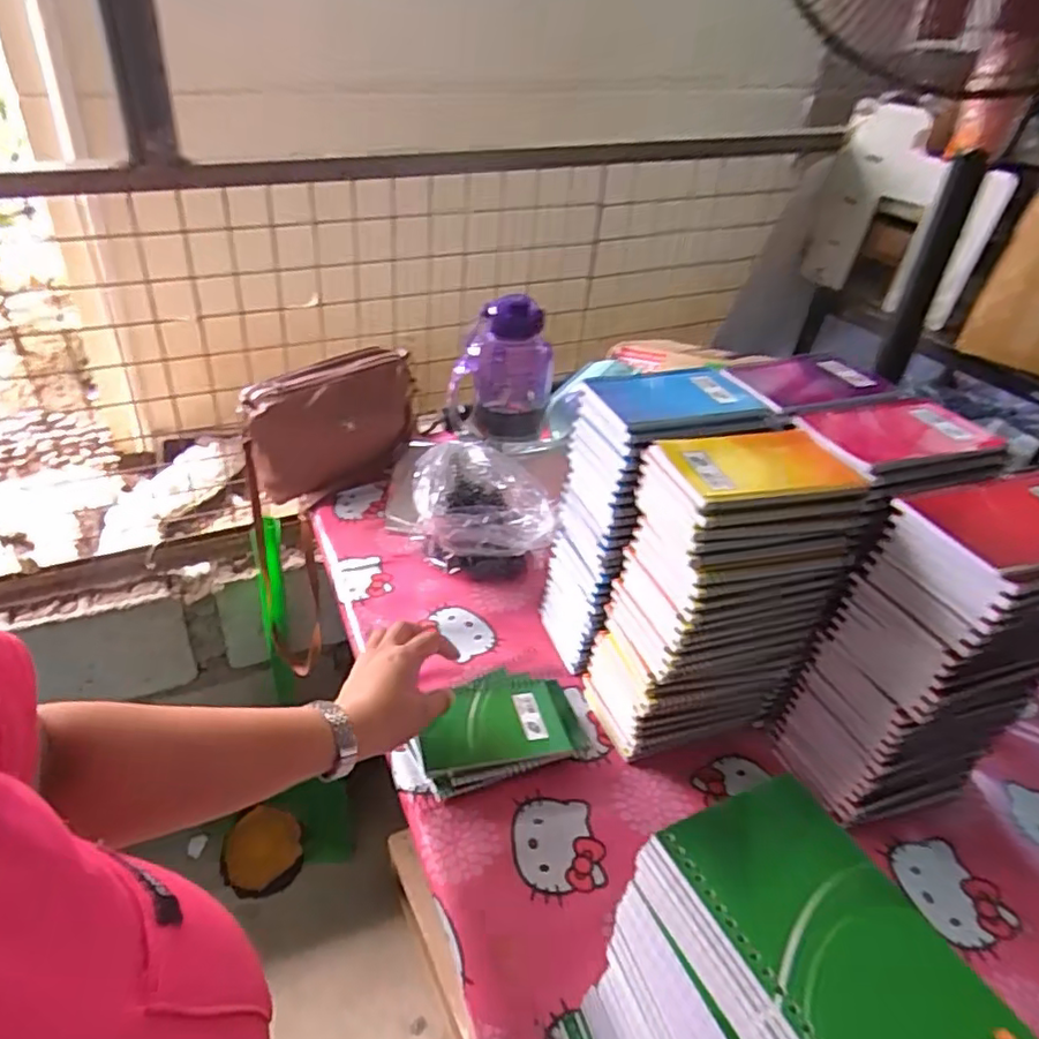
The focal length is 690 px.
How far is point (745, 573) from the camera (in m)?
0.534
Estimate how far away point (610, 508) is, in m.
0.607
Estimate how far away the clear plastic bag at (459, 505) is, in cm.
83.7
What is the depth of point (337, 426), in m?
0.922
